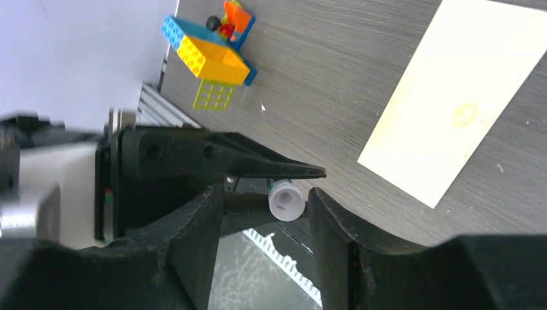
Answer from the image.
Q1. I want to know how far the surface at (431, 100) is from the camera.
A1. Depth: 324 mm.

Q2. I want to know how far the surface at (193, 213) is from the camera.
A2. Depth: 100 mm.

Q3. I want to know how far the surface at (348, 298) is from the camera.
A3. Depth: 72 mm.

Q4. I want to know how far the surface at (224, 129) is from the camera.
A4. Depth: 553 mm.

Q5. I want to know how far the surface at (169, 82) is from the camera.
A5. Depth: 662 mm.

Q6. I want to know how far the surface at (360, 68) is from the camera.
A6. Depth: 374 mm.

